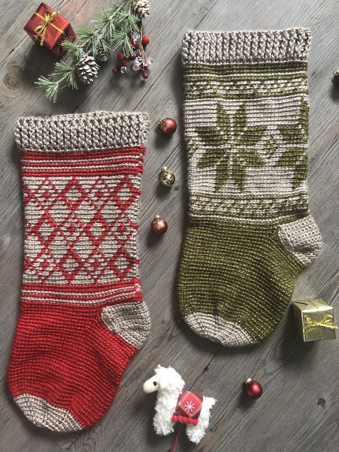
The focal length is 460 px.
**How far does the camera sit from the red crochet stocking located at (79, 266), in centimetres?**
66.5 centimetres

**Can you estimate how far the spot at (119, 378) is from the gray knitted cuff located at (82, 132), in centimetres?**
35.4 centimetres

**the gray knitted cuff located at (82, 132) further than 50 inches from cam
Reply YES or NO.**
NO

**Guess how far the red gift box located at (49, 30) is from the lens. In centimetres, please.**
64.3 centimetres

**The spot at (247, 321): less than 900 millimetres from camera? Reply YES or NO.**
YES

